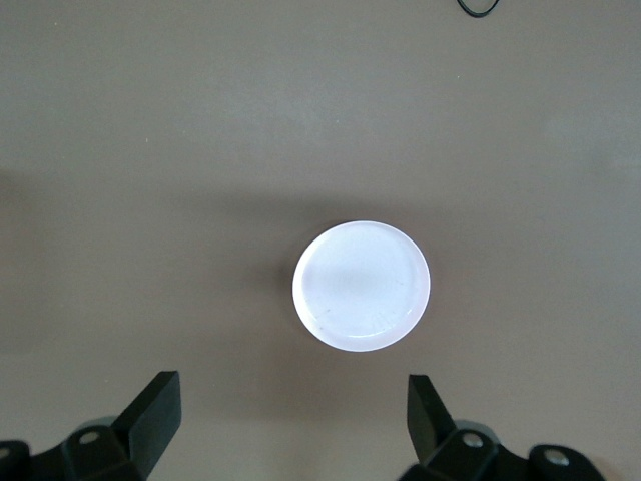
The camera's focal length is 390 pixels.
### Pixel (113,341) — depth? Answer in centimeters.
54 centimeters

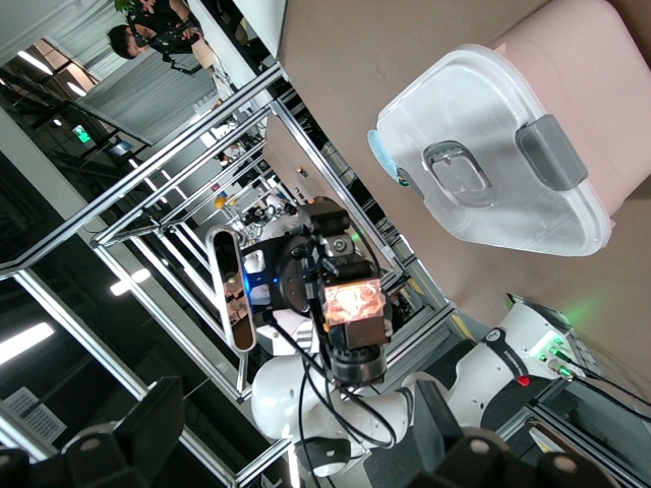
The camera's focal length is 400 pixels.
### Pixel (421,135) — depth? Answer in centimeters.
49 centimeters

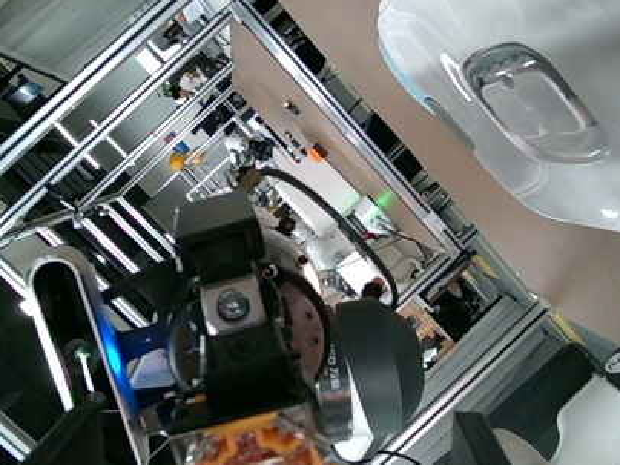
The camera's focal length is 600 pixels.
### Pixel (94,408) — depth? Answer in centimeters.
15 centimeters

